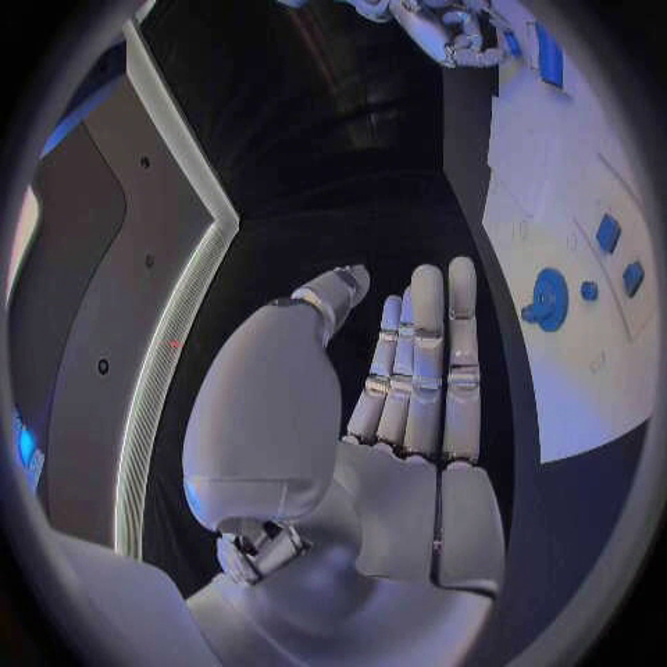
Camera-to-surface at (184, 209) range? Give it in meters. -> 1.26 metres
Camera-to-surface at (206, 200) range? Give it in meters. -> 1.42 metres
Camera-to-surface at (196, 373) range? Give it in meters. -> 1.05 metres
